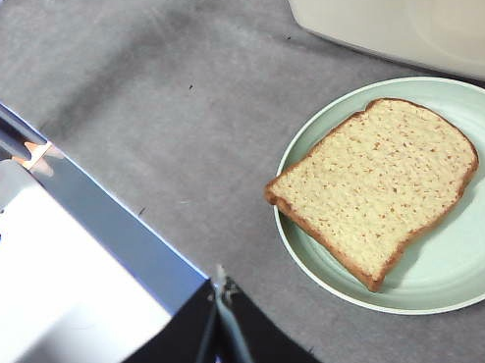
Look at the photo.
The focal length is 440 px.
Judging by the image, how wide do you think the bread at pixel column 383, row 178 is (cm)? 14.1 centimeters.
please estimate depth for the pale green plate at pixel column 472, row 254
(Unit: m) 0.318 meters.
